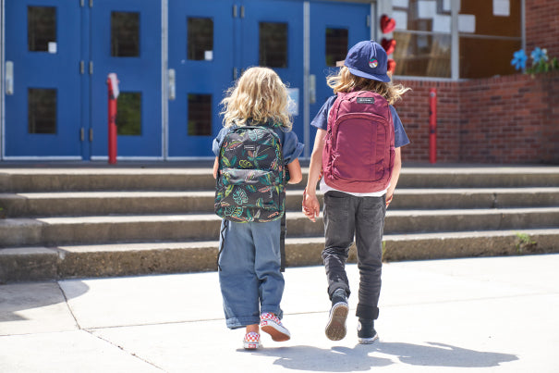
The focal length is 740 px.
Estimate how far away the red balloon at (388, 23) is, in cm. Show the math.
Edges: (385, 14), (385, 34)
Physical size ≈ 30.2 cm
Apparent size = 34 - 14 = 20 px
Distance from the camera = focal length · physical size / apparent size = 740 · 30.2 / 20 = 1117.4 cm
